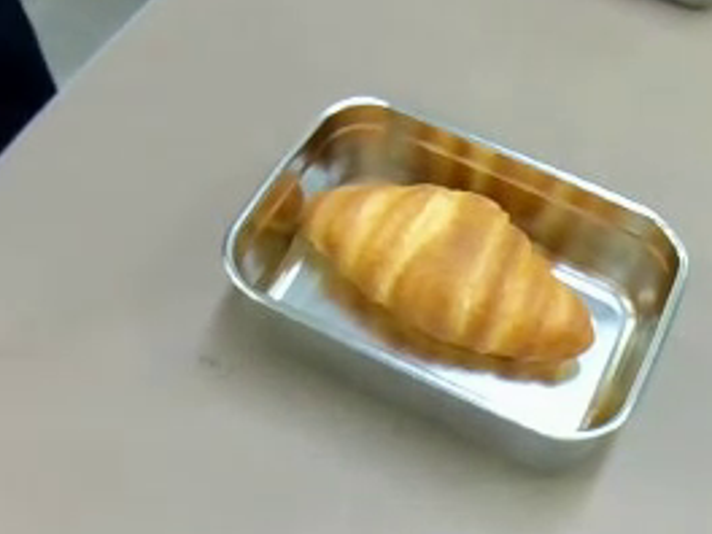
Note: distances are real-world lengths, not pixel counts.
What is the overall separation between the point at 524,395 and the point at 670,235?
98mm

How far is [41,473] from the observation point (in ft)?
1.338

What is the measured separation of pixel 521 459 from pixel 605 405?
0.148 feet

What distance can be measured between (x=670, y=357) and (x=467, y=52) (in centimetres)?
22.0

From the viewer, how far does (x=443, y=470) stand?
415 millimetres

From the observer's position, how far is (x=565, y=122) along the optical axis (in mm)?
536

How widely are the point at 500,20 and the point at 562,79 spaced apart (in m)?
0.060

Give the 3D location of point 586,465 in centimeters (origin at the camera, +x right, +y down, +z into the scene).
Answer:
(10.2, 8.7, 41.9)

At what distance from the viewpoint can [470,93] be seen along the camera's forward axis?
547 millimetres

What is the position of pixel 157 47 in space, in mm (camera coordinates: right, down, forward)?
(-117, -130, 562)

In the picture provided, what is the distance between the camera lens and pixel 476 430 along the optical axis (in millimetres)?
416

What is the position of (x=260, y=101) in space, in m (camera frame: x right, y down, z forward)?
(-0.053, -0.092, 0.537)

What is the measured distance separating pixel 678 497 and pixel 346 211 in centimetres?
19.9

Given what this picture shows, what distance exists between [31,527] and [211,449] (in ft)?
0.283

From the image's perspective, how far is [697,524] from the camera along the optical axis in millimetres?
403

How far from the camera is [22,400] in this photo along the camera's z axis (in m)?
0.428

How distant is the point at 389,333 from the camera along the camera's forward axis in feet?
1.476

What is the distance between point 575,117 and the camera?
1.770 feet
